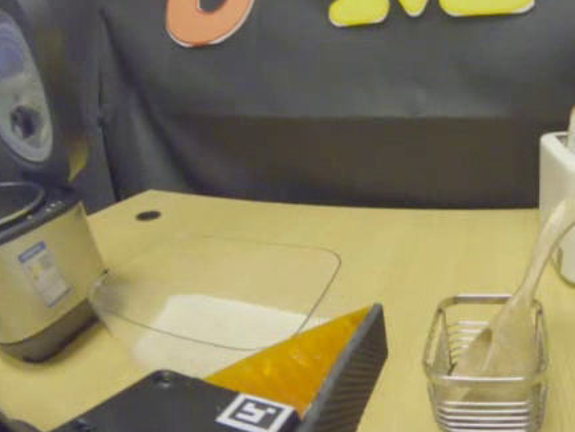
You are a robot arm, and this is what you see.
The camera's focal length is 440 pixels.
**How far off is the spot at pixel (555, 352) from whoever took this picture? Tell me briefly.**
It's roughly 30.3 centimeters from the lens.

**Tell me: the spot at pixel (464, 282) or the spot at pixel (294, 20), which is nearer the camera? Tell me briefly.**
The spot at pixel (464, 282) is in front.

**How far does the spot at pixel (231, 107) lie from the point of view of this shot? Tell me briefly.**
I'd say 86.4 centimeters.

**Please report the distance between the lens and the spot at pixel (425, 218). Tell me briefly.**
Maybe 67.4 centimeters.

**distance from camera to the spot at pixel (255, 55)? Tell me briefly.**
I'd estimate 80.5 centimeters.

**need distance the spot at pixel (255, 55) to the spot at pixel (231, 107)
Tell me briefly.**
12.5 centimeters

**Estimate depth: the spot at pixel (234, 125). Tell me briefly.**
It's 87.6 centimeters away.

